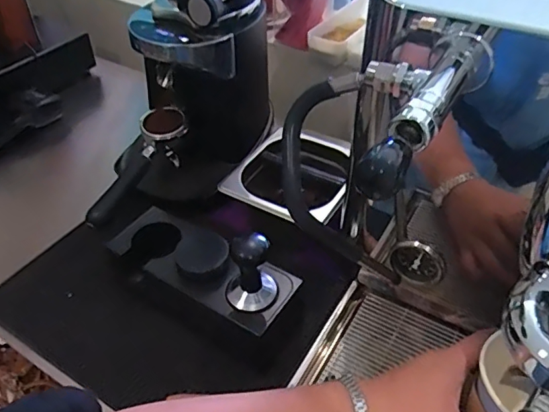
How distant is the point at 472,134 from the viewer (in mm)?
884

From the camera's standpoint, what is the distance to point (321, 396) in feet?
1.231

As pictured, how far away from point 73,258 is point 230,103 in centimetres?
32.0

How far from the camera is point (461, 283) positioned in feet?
1.781

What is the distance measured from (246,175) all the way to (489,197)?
0.334 metres

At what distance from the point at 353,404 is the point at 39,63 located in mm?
963

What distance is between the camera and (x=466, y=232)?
54.6cm

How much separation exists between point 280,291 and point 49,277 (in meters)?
0.331

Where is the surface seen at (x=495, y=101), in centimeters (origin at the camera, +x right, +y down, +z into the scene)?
(36.8, -17.5, 82.6)

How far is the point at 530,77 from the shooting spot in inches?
30.35

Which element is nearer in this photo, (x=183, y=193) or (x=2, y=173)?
(x=183, y=193)

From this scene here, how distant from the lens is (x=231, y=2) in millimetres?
683

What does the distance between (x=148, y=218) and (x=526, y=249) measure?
0.467 m

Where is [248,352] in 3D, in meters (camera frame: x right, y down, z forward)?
(-0.032, 0.183, 0.618)

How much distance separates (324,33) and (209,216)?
464 mm

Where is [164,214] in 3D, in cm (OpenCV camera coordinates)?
(-14.8, 1.1, 66.2)

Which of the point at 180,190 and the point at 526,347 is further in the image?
the point at 180,190

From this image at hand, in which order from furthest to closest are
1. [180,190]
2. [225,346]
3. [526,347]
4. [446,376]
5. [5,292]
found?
[180,190]
[5,292]
[225,346]
[446,376]
[526,347]

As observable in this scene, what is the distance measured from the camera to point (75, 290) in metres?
0.660

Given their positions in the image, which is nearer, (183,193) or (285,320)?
(285,320)

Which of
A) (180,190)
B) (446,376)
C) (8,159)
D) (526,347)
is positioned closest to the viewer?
(526,347)

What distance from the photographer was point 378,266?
49.2cm

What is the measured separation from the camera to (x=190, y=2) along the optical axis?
0.619m
